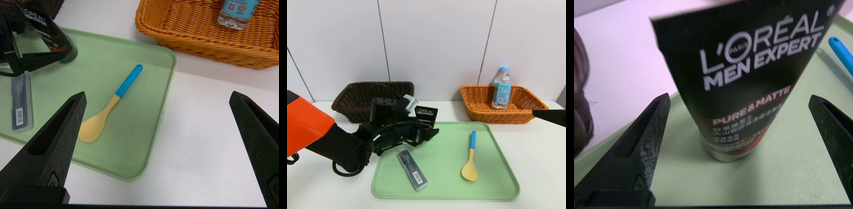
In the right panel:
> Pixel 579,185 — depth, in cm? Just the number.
6.5
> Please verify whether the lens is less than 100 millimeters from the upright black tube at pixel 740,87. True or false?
true
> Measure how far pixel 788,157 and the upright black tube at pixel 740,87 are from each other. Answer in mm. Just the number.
117
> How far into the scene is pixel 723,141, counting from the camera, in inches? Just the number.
4.0
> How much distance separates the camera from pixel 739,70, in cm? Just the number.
6.5
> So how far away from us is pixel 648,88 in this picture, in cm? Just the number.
19.1
